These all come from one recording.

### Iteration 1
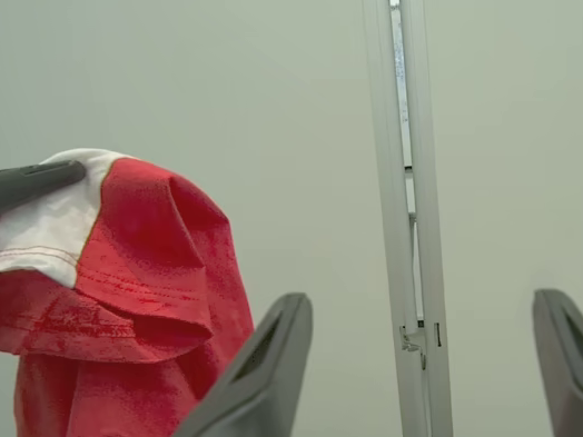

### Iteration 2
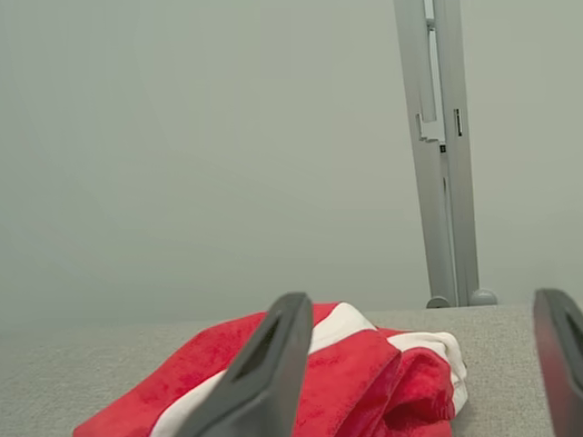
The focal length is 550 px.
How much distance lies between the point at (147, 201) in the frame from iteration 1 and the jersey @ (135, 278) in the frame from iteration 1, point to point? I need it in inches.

1.6 inches


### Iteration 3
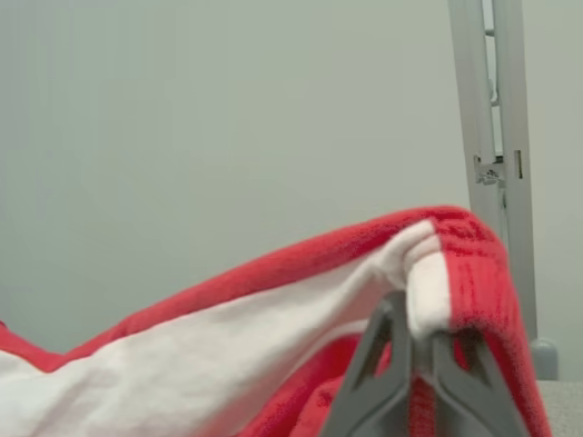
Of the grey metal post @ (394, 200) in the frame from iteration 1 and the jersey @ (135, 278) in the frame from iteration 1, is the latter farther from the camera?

No

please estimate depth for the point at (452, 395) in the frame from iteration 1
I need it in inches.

29.1 inches

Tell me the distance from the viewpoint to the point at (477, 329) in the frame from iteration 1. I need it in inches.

28.6 inches

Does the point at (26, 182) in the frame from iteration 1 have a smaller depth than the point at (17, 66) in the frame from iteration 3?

Yes

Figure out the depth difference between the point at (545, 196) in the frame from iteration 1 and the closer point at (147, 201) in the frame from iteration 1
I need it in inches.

15.5 inches

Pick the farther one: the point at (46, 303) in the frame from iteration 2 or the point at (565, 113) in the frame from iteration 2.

The point at (46, 303) in the frame from iteration 2

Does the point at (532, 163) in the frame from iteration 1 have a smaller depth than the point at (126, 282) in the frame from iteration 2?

Yes

